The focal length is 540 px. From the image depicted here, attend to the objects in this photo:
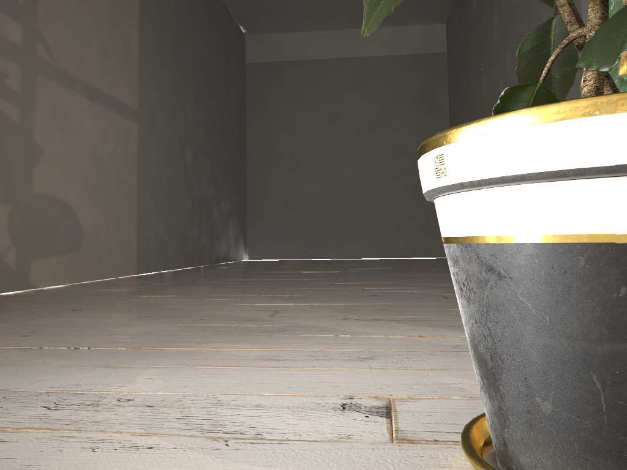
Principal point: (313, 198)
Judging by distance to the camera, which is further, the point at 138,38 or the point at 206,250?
the point at 206,250

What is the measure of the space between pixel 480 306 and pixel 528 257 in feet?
0.23

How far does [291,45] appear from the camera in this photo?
7.19 meters

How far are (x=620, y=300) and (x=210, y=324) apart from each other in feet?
3.89

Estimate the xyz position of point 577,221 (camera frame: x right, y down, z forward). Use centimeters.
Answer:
(17, 2, 35)

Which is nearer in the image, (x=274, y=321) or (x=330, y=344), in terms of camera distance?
(x=330, y=344)

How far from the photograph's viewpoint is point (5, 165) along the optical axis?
8.15 feet

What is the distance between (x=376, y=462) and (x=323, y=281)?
2.43 meters

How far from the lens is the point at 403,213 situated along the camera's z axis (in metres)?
6.85

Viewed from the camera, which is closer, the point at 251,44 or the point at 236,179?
the point at 236,179

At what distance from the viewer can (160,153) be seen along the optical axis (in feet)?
14.1

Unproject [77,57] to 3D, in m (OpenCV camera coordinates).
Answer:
(-1.36, -0.81, 3.12)

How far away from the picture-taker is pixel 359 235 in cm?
689

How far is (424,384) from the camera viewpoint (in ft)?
2.56

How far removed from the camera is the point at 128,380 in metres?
0.83

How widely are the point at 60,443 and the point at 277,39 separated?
7.07m

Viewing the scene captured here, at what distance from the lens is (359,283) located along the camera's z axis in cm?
277

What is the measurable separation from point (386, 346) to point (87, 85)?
2.79m

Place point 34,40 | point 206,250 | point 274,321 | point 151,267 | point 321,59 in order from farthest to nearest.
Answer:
point 321,59 > point 206,250 > point 151,267 > point 34,40 > point 274,321

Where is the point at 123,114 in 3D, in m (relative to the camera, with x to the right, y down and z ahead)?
(-1.29, -0.57, 3.67)

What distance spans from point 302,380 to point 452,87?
6.13m

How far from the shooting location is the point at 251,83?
7.22m

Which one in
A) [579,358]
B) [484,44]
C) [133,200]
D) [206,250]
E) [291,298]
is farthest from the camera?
[206,250]
